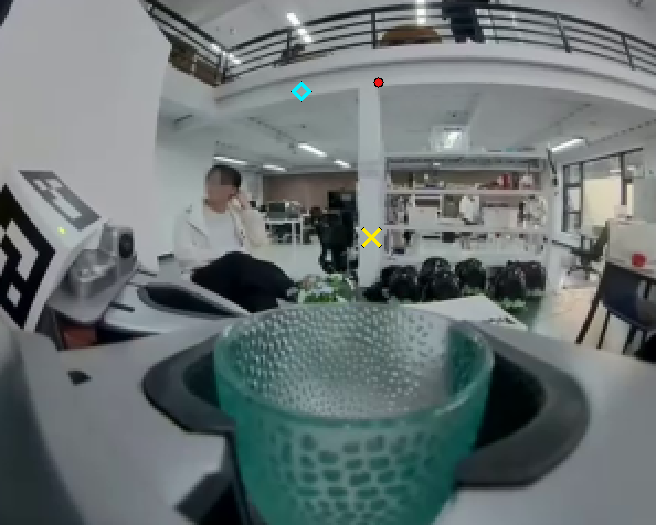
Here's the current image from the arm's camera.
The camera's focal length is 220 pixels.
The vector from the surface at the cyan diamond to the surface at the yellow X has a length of 202 cm.
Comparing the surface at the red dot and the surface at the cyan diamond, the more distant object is the surface at the cyan diamond.
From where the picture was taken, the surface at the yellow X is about 247 cm away.
